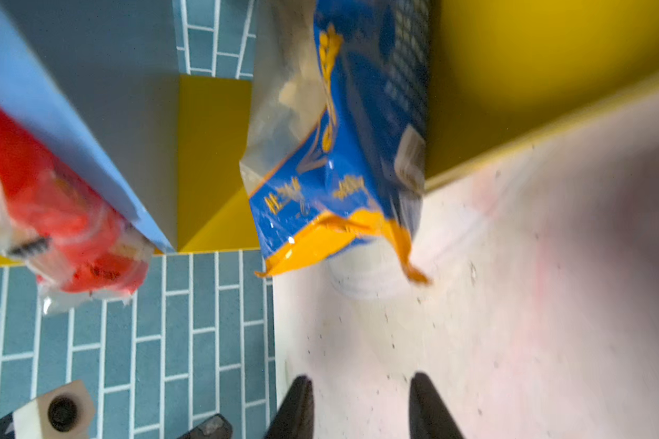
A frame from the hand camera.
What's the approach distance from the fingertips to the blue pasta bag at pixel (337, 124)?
4.9 centimeters
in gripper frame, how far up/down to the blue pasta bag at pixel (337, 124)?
up: 5.2 centimeters
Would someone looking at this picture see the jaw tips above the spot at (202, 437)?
yes
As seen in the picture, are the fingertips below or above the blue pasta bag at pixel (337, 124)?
below
